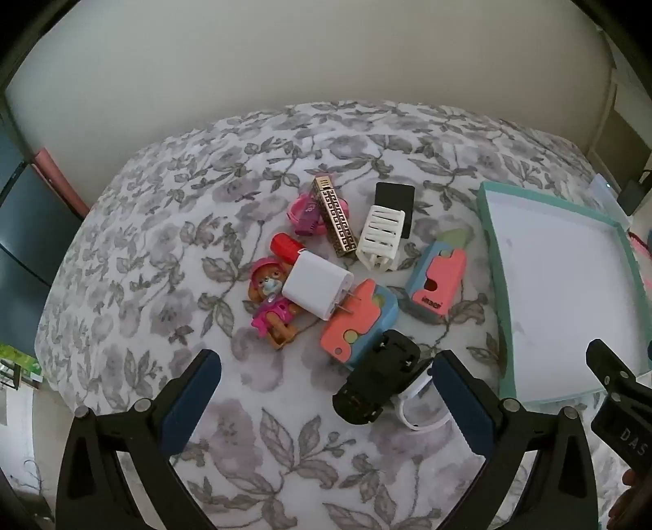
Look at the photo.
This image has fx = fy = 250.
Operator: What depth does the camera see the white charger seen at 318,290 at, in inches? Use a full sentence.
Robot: Along the camera's viewing axis, the white charger seen at 318,290 is 7.3 in out.
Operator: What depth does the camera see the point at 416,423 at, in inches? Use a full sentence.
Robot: Along the camera's viewing axis, the point at 416,423 is 6.3 in out.
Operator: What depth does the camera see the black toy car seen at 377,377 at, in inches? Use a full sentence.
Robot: Along the camera's viewing axis, the black toy car seen at 377,377 is 6.4 in out.
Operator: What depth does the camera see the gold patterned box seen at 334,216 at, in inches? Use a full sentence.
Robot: Along the camera's viewing axis, the gold patterned box seen at 334,216 is 8.8 in out.
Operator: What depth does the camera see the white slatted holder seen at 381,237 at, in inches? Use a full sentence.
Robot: Along the camera's viewing axis, the white slatted holder seen at 381,237 is 7.5 in out.
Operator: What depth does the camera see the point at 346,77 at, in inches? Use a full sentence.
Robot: Along the camera's viewing axis, the point at 346,77 is 15.3 in out.
